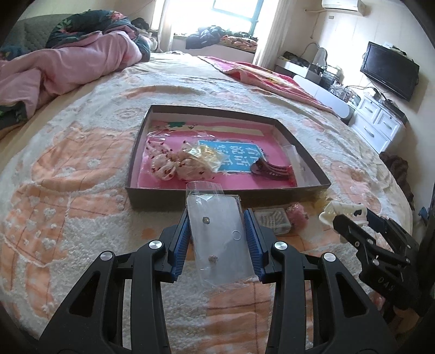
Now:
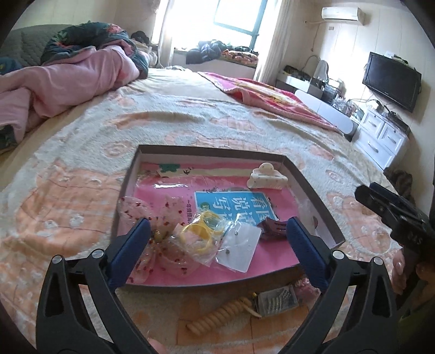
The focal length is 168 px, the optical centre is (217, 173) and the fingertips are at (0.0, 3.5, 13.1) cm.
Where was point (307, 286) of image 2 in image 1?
[297, 209]
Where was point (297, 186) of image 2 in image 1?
[287, 143]
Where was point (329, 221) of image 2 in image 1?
[316, 169]
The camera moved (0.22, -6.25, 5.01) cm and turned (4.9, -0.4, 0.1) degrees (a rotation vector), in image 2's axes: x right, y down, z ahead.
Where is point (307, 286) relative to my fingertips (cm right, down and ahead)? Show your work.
In image 1: (297, 209)
Lens distortion: too large to triangulate
Depth by eye ≈ 13.4 cm
Right of the camera ≈ 10.0 cm
Down from the camera ≈ 12.4 cm
From the fingertips = (right, down, depth) − fingertips = (10.0, 12.4, 13.4) − (0.0, 3.5, 13.1) = (10.0, 8.9, 0.3) cm
Between the fingers? no
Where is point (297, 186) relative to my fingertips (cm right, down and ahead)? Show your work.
In image 1: (287, 143)
Lens distortion: too large to triangulate
Depth by eye ≈ 30.4 cm
Right of the camera ≈ 15.8 cm
Down from the camera ≈ 2.6 cm
From the fingertips = (right, down, depth) − fingertips = (15.8, 2.6, 30.4) − (0.0, 3.5, 13.1) = (15.8, -0.9, 17.3) cm
Between the fingers? no
